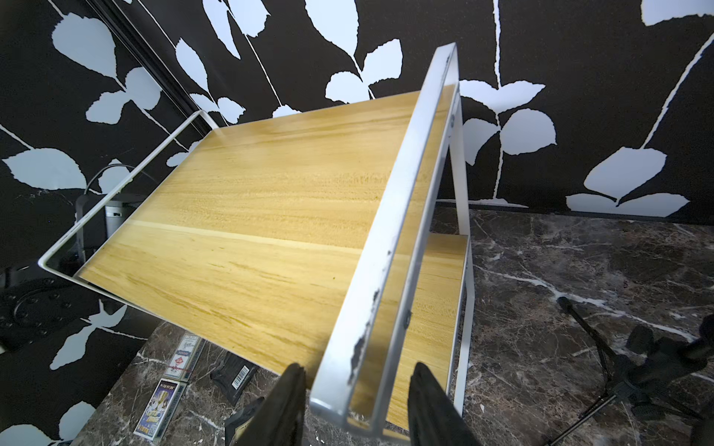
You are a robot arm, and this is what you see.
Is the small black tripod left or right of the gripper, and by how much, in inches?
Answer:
Just about 10.7 inches right.
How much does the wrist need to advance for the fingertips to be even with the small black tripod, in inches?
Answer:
3.7 inches or so.
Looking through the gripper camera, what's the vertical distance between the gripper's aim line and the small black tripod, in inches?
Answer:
5.6 inches down in the wrist view.
